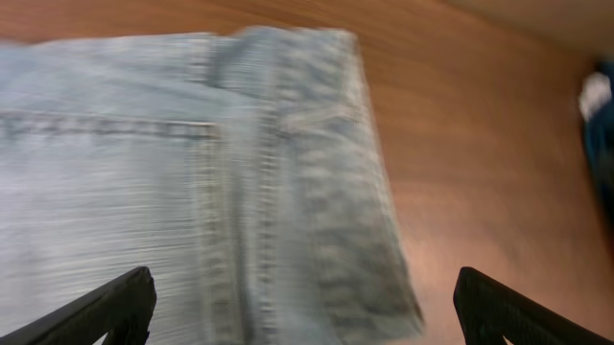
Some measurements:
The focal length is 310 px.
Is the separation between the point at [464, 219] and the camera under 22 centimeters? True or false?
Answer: false
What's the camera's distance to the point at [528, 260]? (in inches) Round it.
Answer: 12
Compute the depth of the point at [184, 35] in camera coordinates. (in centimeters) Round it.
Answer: 23
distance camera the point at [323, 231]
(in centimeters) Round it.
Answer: 23
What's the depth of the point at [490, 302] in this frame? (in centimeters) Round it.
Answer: 8
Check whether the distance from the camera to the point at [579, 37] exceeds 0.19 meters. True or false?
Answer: true
